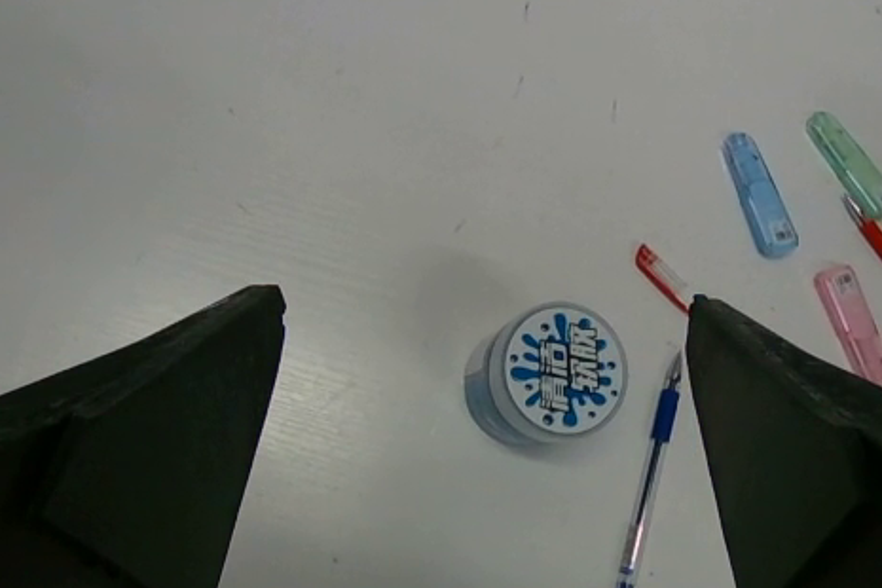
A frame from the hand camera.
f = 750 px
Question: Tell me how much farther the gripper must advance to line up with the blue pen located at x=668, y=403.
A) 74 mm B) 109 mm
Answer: B

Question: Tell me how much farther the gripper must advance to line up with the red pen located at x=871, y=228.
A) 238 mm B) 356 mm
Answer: A

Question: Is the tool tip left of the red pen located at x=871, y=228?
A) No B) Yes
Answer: B

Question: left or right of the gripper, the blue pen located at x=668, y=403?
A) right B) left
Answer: A

